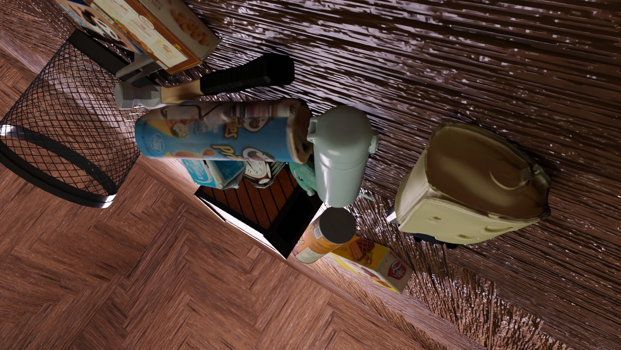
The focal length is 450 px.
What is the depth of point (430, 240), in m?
0.61
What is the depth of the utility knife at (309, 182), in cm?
73.8
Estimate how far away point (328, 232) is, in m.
0.90
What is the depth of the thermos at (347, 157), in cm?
55.8
